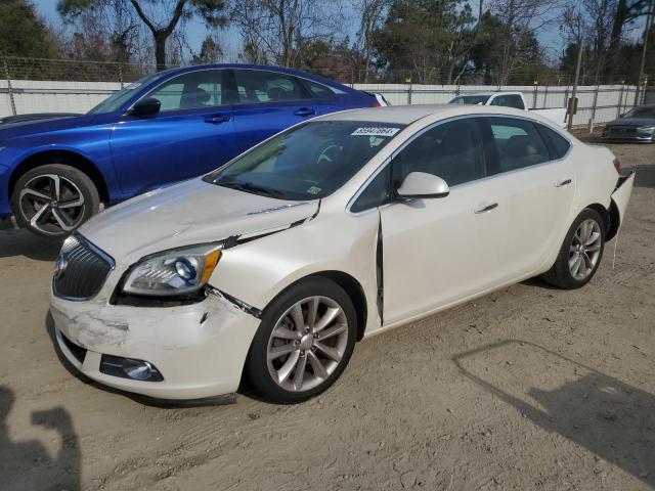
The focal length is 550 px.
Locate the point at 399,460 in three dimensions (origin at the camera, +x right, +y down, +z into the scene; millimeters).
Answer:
(336, 1003, 2539)

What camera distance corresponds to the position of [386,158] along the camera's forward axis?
3.29 meters

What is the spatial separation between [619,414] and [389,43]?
117ft

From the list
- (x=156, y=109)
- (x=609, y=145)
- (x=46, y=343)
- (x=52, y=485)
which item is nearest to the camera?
(x=52, y=485)

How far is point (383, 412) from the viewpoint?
9.53 ft

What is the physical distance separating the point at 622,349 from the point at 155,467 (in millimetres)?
2971

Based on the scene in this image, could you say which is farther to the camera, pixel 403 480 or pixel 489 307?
pixel 489 307

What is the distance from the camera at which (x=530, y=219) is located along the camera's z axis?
3.90 metres

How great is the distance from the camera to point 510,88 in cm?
2459

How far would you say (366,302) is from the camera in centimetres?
311

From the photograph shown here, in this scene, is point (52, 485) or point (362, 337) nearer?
point (52, 485)

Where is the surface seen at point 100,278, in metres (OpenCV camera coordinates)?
(-1.14, 0.17, 2.75)

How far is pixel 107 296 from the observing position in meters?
2.68

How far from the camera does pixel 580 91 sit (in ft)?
87.5

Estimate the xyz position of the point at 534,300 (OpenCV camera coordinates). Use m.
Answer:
(1.67, 0.44, 4.40)

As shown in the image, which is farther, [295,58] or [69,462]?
[295,58]

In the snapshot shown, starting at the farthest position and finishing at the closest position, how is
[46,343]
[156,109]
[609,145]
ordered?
[609,145]
[156,109]
[46,343]

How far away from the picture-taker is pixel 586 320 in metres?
4.04

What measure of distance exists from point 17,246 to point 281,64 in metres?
16.2

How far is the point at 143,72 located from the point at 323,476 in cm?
1783

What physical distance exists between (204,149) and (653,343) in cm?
431

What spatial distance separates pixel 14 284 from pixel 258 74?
330cm

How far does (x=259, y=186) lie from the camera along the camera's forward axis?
351 cm
